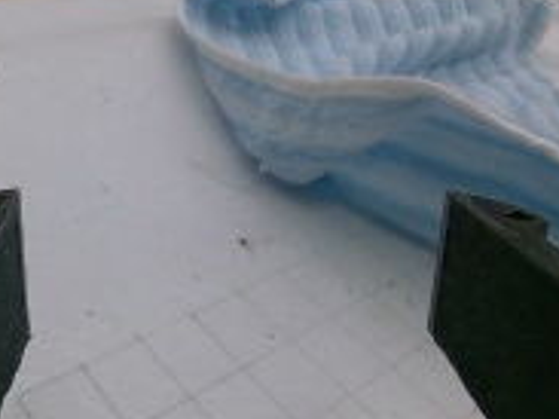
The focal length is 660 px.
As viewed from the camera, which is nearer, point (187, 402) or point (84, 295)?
point (187, 402)

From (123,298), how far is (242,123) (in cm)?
10.6

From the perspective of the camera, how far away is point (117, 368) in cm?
17.6

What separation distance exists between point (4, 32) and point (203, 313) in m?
0.222

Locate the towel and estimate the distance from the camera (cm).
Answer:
(435, 99), 23.2 cm

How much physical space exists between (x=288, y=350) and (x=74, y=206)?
0.092 metres

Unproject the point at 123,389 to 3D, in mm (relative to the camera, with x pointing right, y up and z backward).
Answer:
(-41, -48, -171)

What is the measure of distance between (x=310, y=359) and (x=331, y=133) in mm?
93

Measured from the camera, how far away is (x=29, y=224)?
21.5 centimetres

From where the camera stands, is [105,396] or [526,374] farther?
[105,396]

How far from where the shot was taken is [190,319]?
199 mm

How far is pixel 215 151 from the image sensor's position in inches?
11.15

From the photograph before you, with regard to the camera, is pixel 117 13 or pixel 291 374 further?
pixel 117 13

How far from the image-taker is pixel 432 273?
24.8 centimetres

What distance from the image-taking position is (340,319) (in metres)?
0.216

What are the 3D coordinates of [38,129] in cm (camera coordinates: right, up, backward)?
(-10.1, 3.3, -26.4)

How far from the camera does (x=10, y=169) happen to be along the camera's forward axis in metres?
0.237

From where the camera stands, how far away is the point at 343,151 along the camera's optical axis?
0.848 ft
